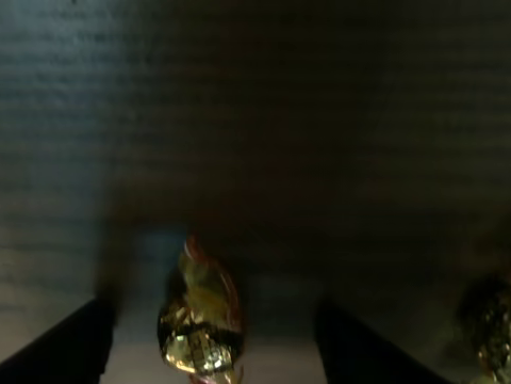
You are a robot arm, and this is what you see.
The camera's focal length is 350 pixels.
What's the horizontal offset of the small gold foil-wrapped candy near [200, 332] from the tool tip in this view? Tell me briefly.
=> Something like 0.4 cm to the left.
